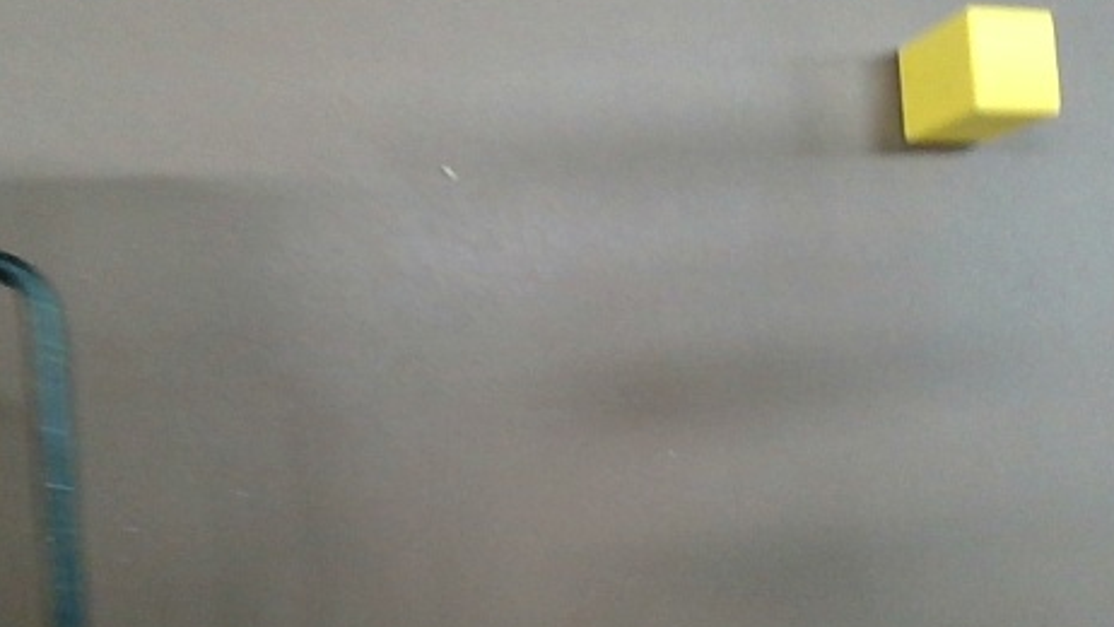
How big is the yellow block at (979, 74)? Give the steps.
True size ≈ 6.2 cm
Endpoints: (975, 5), (983, 138)
Size in the image = √((983 − 975)² + (138 − 5)²) = 133 px
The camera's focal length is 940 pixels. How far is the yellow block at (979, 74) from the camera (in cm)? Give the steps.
Distance from the camera = focal length × true size / size in the image = 940 × 6.2 / 133 = 43.8 cm
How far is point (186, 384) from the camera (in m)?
0.379
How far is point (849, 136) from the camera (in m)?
0.462
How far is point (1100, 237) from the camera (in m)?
0.498
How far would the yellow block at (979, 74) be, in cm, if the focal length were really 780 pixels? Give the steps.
Distance from the camera = focal length × true size / size in the image = 780 × 6.2 / 133 = 36.4 cm
